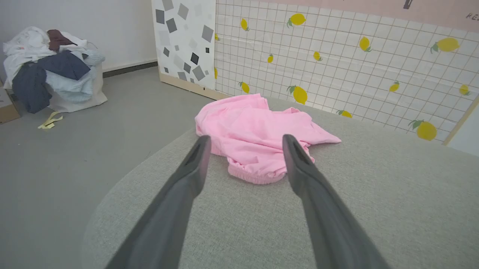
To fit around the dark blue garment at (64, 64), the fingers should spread 13.3 centimeters.
